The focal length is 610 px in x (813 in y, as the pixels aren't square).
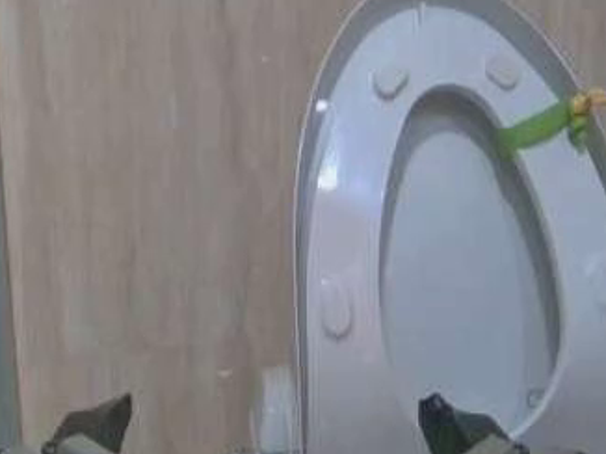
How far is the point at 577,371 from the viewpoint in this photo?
2.217 feet

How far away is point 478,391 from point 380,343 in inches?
6.29

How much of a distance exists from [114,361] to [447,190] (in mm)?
554

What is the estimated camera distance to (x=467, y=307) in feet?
2.39

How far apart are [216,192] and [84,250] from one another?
8.62 inches

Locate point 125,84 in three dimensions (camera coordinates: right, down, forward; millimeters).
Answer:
(-280, -165, 915)

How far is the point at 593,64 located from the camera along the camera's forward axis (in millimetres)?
1061

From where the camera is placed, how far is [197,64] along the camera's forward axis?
3.055 ft

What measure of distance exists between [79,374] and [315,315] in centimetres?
48.8

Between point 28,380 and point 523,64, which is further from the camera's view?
point 28,380

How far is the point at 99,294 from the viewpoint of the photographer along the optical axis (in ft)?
3.06

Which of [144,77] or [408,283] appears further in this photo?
[144,77]

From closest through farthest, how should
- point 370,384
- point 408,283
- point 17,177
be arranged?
point 370,384
point 408,283
point 17,177

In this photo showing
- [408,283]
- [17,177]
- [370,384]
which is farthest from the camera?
[17,177]

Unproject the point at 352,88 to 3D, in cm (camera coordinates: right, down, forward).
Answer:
(5.1, -11.8, 69.5)

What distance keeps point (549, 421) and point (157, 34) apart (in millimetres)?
668

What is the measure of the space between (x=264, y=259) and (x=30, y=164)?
15.12 inches

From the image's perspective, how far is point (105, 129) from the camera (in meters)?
0.92

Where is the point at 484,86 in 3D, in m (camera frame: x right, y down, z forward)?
(0.203, -0.120, 0.710)

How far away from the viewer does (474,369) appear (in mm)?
729

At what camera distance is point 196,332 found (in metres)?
0.96

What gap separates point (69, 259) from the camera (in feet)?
3.03

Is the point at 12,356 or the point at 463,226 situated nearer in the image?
the point at 463,226
